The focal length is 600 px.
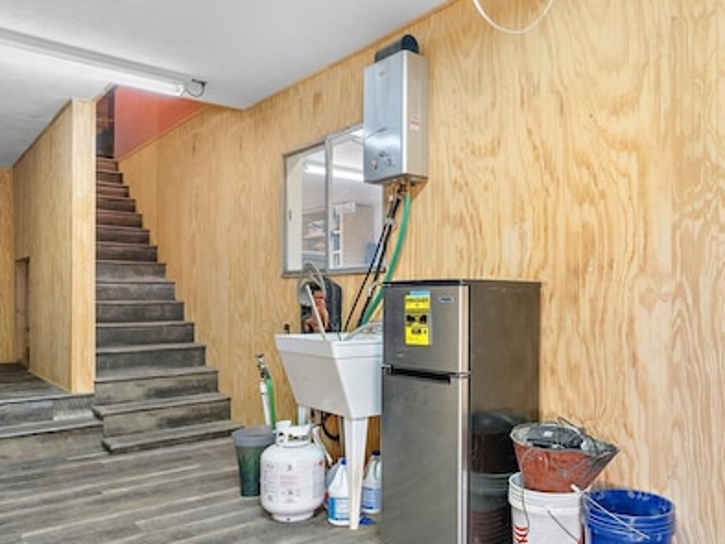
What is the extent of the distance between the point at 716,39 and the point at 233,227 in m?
3.89

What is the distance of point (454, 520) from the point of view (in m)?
2.31

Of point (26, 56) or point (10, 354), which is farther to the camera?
point (10, 354)

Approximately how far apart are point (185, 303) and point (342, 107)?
2.94 meters

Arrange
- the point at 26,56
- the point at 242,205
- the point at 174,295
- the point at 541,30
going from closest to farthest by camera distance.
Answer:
the point at 541,30
the point at 26,56
the point at 242,205
the point at 174,295

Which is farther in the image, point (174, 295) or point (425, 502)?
point (174, 295)

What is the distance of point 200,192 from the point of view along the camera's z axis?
5.73m

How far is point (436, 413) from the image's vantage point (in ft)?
7.90

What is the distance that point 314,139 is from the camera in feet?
13.8

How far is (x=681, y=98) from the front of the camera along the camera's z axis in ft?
6.96

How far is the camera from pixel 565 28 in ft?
8.39

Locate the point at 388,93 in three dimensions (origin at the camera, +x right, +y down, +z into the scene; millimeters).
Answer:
(147, -944, 3237)

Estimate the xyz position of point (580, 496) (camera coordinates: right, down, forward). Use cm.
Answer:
(81, 84, 213)

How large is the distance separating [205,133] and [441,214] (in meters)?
3.22

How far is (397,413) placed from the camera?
261 centimetres

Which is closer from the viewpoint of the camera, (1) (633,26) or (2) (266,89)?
(1) (633,26)

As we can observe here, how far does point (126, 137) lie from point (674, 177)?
706cm

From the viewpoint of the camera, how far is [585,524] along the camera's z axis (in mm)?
2109

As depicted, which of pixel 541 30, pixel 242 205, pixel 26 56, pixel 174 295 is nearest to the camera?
pixel 541 30

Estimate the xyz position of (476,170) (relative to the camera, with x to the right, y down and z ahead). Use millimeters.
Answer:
(569, -498, 2948)

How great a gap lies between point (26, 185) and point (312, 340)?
5067 mm

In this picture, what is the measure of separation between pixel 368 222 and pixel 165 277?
344cm

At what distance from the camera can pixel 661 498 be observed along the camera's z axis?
207 cm
